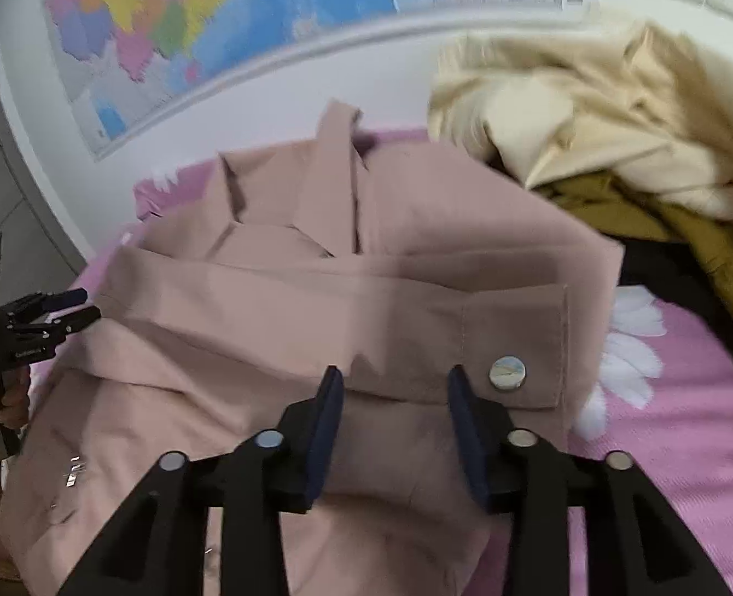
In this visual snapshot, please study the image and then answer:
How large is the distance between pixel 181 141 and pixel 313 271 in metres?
0.41

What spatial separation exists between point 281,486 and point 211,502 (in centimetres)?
2.1

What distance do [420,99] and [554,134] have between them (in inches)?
7.15

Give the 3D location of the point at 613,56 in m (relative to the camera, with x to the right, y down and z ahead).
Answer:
(0.113, -0.115, 0.095)

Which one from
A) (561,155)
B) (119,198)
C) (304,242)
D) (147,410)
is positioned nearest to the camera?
(561,155)

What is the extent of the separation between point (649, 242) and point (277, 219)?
10.92 inches

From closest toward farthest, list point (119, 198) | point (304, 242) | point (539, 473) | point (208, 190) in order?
1. point (539, 473)
2. point (304, 242)
3. point (208, 190)
4. point (119, 198)

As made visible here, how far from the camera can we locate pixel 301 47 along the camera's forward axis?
0.865 ft

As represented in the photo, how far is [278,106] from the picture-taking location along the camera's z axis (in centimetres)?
32.0

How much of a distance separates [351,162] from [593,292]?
191mm

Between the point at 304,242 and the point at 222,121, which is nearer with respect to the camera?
the point at 304,242

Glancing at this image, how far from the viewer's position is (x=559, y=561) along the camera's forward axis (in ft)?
0.12

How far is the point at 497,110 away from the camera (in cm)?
12.9

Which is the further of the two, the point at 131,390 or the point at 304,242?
the point at 304,242

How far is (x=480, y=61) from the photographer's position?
164mm

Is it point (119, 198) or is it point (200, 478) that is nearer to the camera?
point (200, 478)

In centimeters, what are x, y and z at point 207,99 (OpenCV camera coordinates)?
(-21.1, -25.4, 34.5)

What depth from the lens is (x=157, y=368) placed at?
7.00 inches

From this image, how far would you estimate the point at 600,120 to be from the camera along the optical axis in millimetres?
114

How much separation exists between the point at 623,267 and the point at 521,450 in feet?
0.46

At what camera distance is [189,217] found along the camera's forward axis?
0.35 meters

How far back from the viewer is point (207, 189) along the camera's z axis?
34.3cm

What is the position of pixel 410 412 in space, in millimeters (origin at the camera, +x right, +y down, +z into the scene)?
(18, 48, 135)
